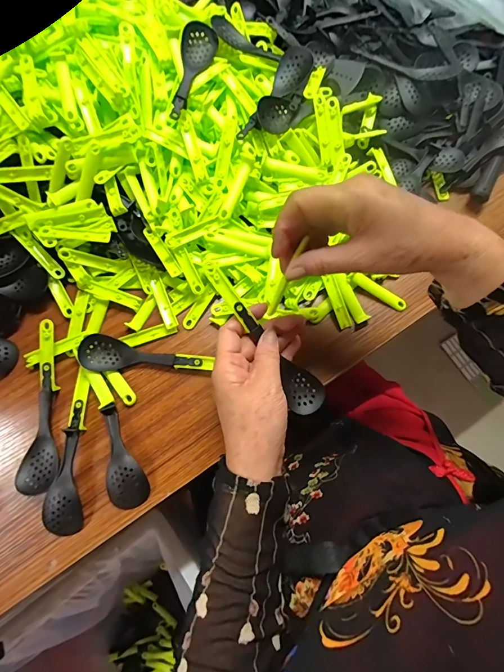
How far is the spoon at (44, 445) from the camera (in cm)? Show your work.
Edge pixels: (53, 324), (26, 496)
Actual size across the view ≈ 18.3 cm
Size in pixels = √((53 − 26)² + (496 − 324)²) = 174 px
Focal length ≈ 350 px
Distance = focal length × actual size / size in pixels = 350 × 18.3 / 174 = 36.8 cm
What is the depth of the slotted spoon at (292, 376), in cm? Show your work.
Edge pixels: (203, 266), (323, 402)
Actual size across the view ≈ 17.5 cm
Size in pixels = √((323 − 203)² + (402 − 266)²) = 181 px
Distance = focal length × actual size / size in pixels = 350 × 17.5 / 181 = 33.8 cm
